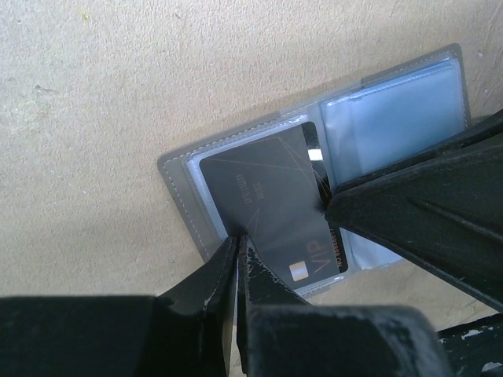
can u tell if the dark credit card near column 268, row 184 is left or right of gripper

Going by the photo, right.

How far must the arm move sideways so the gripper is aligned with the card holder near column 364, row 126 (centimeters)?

My estimate is 6.2 centimeters right.

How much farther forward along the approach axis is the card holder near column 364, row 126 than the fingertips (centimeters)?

Approximately 4.2 centimeters.

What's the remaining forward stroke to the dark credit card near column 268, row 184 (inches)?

0.8 inches more.

